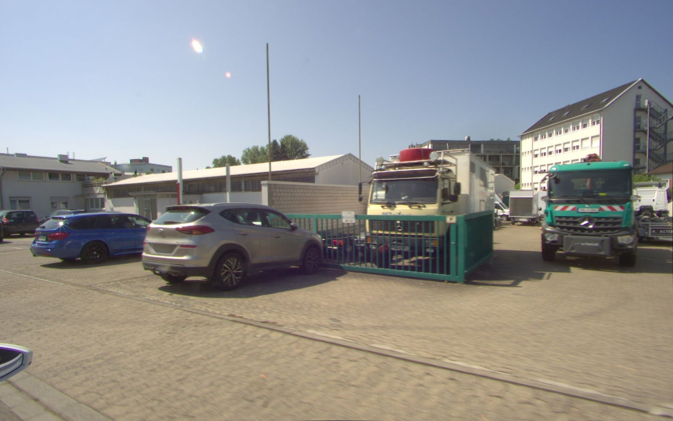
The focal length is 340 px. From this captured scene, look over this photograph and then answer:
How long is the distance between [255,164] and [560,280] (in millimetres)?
24800

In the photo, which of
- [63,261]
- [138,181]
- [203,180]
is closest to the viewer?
[63,261]

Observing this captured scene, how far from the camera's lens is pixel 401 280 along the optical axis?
27.3 ft

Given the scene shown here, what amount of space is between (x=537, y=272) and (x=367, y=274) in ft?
16.9

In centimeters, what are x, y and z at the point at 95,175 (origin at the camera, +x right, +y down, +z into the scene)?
(-2912, -483, 4142)

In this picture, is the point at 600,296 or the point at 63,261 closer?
the point at 600,296

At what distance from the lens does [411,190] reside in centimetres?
1098

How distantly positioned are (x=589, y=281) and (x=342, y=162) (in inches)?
674

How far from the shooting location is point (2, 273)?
27.6ft

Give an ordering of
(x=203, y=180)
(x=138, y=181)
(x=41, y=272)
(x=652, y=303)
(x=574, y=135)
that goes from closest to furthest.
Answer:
(x=652, y=303) < (x=41, y=272) < (x=203, y=180) < (x=138, y=181) < (x=574, y=135)

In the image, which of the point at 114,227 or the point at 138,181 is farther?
the point at 138,181

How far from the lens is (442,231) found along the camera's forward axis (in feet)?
27.9

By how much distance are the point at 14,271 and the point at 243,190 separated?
16.8m

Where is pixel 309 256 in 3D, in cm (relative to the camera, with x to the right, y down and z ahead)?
(-69, 97, 871)

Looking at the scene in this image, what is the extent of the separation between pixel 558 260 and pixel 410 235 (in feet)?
24.3

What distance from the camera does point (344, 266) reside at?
9.40 m

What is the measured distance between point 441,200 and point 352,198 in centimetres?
722

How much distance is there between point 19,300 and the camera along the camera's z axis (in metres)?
6.00

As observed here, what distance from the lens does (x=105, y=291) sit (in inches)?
253

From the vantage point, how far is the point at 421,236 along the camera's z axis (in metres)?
8.74

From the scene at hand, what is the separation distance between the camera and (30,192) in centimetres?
3405

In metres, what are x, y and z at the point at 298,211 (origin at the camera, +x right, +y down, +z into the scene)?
(-1.36, -0.19, 12.18)

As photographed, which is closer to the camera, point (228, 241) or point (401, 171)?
point (228, 241)
